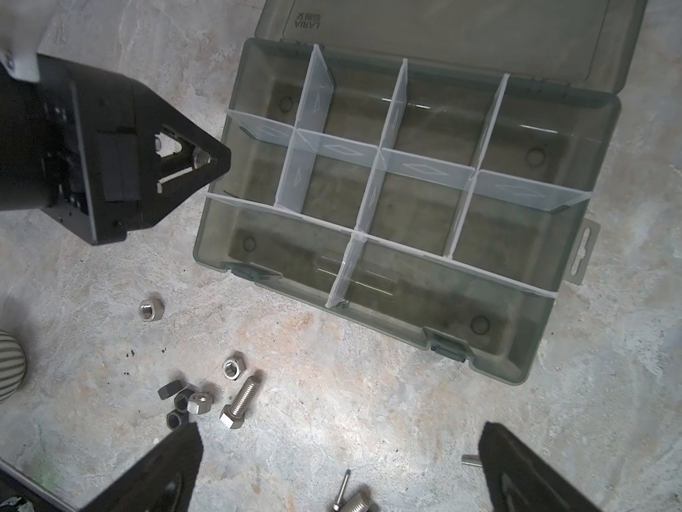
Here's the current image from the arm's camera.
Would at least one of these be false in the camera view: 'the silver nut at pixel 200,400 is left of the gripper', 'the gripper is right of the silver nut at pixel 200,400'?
no
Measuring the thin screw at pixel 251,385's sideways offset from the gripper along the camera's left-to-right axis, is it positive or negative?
negative
